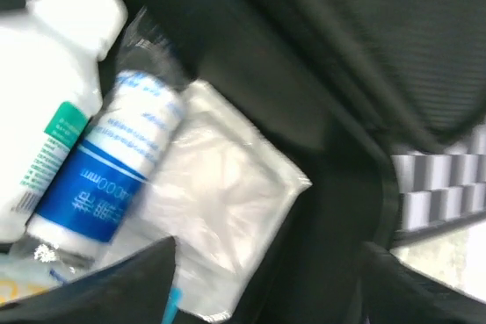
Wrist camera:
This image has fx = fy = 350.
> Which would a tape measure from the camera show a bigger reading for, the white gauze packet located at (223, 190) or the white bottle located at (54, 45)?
The white gauze packet
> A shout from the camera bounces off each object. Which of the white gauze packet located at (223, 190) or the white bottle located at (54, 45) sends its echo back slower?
The white gauze packet
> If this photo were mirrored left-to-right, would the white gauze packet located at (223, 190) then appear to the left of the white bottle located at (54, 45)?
Yes
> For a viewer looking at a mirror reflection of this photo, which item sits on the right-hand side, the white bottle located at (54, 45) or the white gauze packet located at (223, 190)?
The white bottle
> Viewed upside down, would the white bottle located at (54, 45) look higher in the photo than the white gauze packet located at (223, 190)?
No
